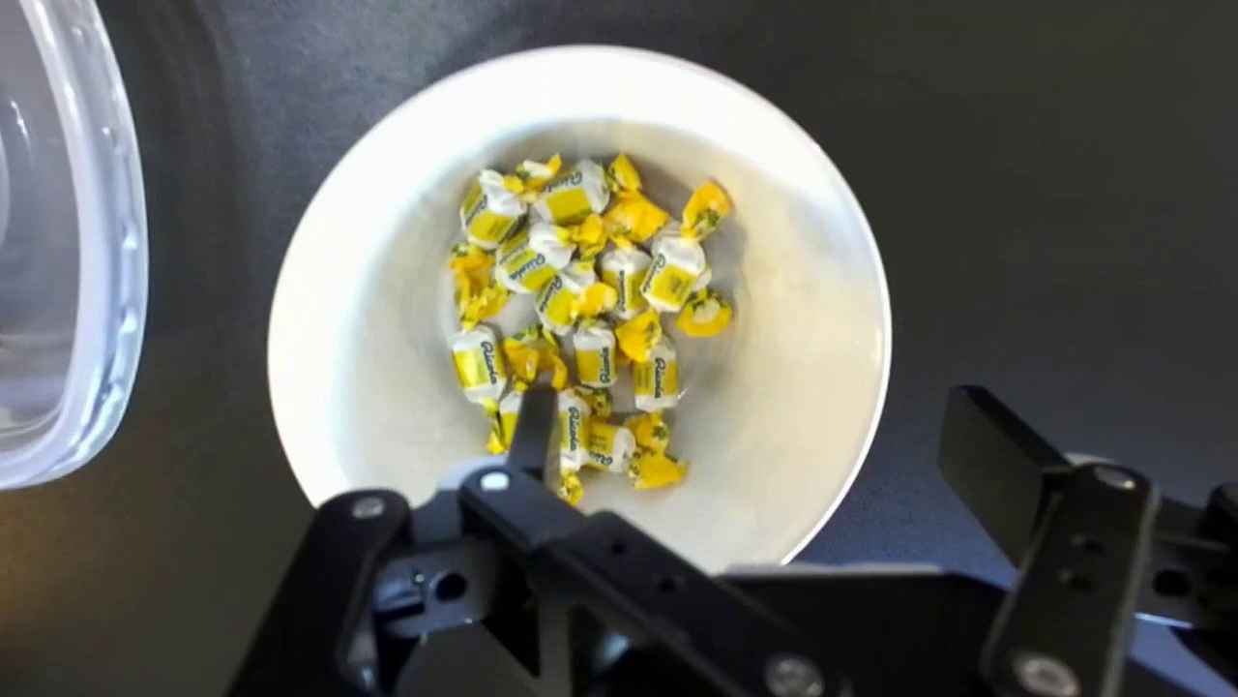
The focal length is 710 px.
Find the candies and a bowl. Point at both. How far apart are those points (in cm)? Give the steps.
Candies: pixel (595, 353), depth ≈ 23.5 cm
Bowl: pixel (792, 309), depth ≈ 21.6 cm
Gap across the image ≈ 6.2 cm
Depth gap = 23.5 − 21.6 = 1.9 cm
Straight-line distance = √(gap across the image² + depth gap²) = √(6.2² + 1.9²) = 6.5 cm
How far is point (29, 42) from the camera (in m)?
0.213
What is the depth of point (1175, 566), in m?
0.113
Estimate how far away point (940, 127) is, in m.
0.251
